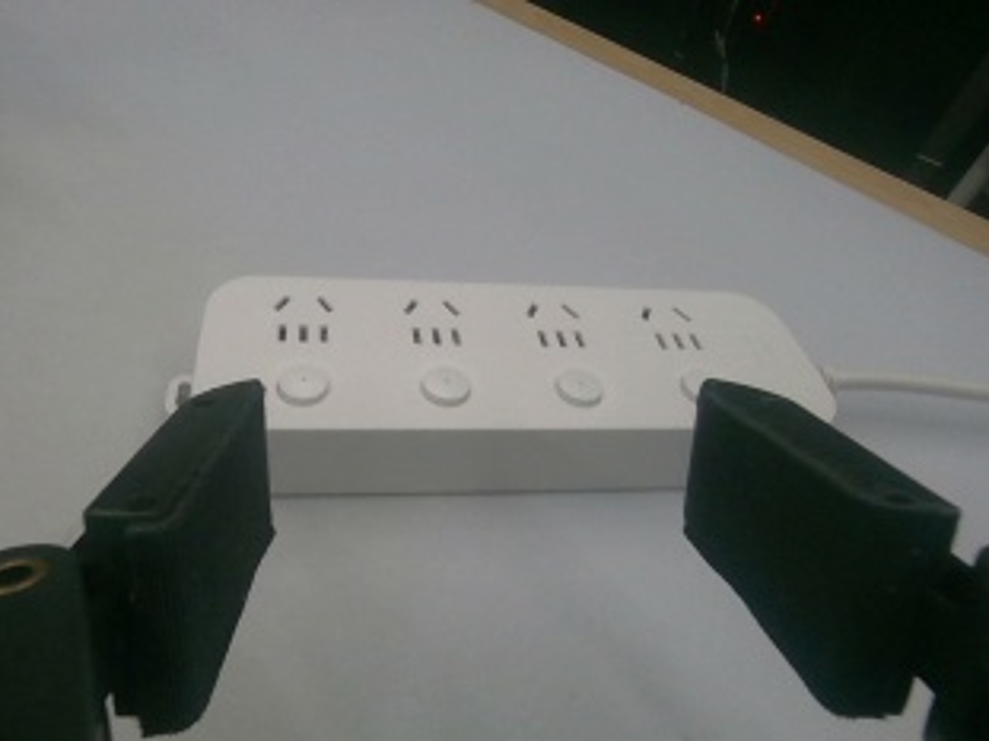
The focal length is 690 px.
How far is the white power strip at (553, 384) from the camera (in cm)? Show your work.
Real size ≈ 20.0 cm
Opposite edges: (192, 384), (822, 384)
Size in pixels = 822 - 192 = 630 px
Distance from the camera = focal length · real size / size in pixels = 690 · 20.0 / 630 = 21.9 cm
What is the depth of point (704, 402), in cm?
9.5
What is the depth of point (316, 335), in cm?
21.5
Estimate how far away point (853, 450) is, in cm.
7.9
